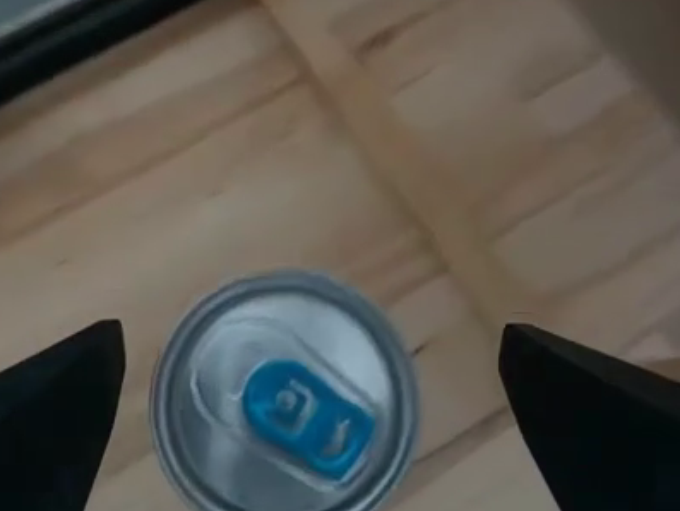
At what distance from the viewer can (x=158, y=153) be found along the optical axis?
251 millimetres

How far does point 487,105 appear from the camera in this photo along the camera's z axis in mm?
277

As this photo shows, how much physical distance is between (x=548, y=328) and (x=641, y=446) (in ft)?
0.59

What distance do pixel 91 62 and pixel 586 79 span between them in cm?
24.3

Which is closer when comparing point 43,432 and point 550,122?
point 43,432

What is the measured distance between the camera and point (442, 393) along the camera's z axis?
240 millimetres

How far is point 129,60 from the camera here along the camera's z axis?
260 mm

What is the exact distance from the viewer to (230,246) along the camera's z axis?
0.802 ft

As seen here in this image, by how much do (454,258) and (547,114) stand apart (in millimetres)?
88

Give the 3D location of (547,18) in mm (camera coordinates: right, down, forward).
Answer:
(103, -120, 292)

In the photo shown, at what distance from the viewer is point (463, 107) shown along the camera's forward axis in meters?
0.28

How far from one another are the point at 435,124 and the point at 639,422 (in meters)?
0.21

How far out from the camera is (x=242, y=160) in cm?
25.5

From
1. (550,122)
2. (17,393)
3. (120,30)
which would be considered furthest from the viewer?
(550,122)

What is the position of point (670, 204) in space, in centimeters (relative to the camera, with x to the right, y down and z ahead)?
(15.2, -2.3, 27.5)

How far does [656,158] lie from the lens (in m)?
0.28

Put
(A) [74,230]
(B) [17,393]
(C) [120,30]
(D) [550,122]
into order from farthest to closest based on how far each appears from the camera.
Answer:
(D) [550,122]
(C) [120,30]
(A) [74,230]
(B) [17,393]

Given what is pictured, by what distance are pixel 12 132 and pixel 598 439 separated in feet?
0.86

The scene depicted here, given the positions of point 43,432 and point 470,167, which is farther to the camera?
point 470,167

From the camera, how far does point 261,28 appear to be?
27.3cm

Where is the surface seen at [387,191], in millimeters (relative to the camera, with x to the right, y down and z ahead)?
(21, -29, 259)

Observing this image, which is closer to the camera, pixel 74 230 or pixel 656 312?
pixel 74 230

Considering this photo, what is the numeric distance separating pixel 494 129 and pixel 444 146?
2.6 centimetres
